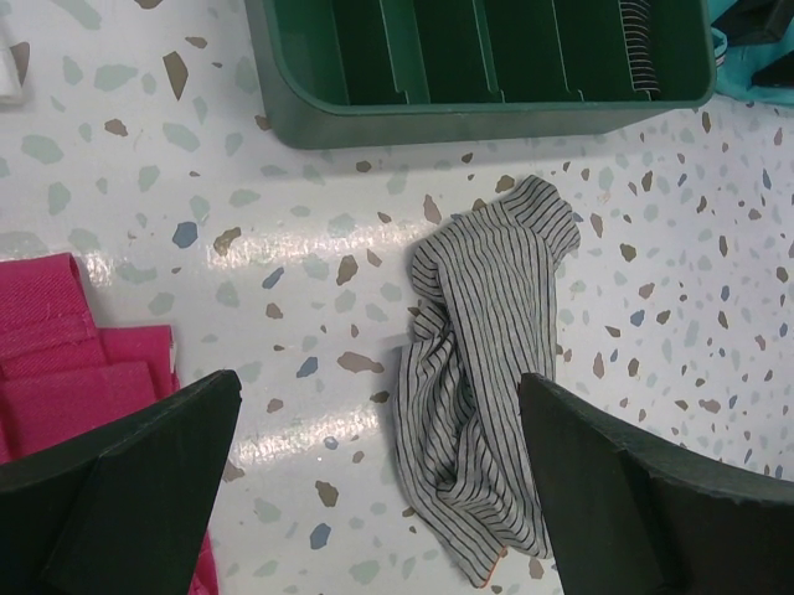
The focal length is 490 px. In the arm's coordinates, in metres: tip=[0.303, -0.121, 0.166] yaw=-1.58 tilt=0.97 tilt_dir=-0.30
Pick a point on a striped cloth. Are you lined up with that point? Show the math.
Striped cloth: at (484, 272)
Spot straight below the gripper: (290, 358)
Offset right in the picture ≈ 0.119 m
Offset up in the picture ≈ 0.055 m
Picture right, in the arm's axes = (cos(yaw), sin(yaw)) = (cos(-1.58), sin(-1.58)) = (-0.009, -1.000)
Picture up, in the arm's axes = (-sin(yaw), cos(yaw)) = (1.000, -0.009)
Move = offset right * picture right + offset up * picture up = 0.119 * (-0.009, -1.000) + 0.055 * (1.000, -0.009) = (0.054, -0.119) m
Goal = tip + move = (0.303, -0.121) + (0.054, -0.119) = (0.357, -0.240) m
Distance to move = sqrt(0.054^2 + (-0.119)^2) = 0.131 m
Lined up (within 0.02 m)? 0.131 >= 0.02, so no
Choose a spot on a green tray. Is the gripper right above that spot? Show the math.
Green tray: at (356, 73)
Spot straight below the gripper: (290, 358)
Offset right in the picture ≈ 0.032 m
Offset up in the picture ≈ 0.171 m
Picture right, in the arm's axes = (cos(yaw), sin(yaw)) = (cos(-1.58), sin(-1.58)) = (-0.009, -1.000)
Picture up, in the arm's axes = (-sin(yaw), cos(yaw)) = (1.000, -0.009)
Move = offset right * picture right + offset up * picture up = 0.032 * (-0.009, -1.000) + 0.171 * (1.000, -0.009) = (0.171, -0.034) m
Goal = tip + move = (0.303, -0.121) + (0.171, -0.034) = (0.474, -0.155) m
Distance to move = sqrt(0.171^2 + (-0.034)^2) = 0.174 m
Lined up (within 0.02 m)? 0.174 >= 0.02, so no
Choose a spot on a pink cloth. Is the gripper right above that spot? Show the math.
Pink cloth: at (72, 377)
Spot straight below the gripper: (290, 358)
Offset right in the picture ≈ -0.105 m
Offset up in the picture ≈ -0.006 m
Picture right, in the arm's axes = (cos(yaw), sin(yaw)) = (cos(-1.58), sin(-1.58)) = (-0.009, -1.000)
Picture up, in the arm's axes = (-sin(yaw), cos(yaw)) = (1.000, -0.009)
Move = offset right * picture right + offset up * picture up = -0.105 * (-0.009, -1.000) + (-0.006) * (1.000, -0.009) = (-0.005, 0.105) m
Goal = tip + move = (0.303, -0.121) + (-0.005, 0.105) = (0.298, -0.016) m
Distance to move = sqrt((-0.005)^2 + 0.105^2) = 0.105 m
Lined up (within 0.02 m)? 0.105 >= 0.02, so no
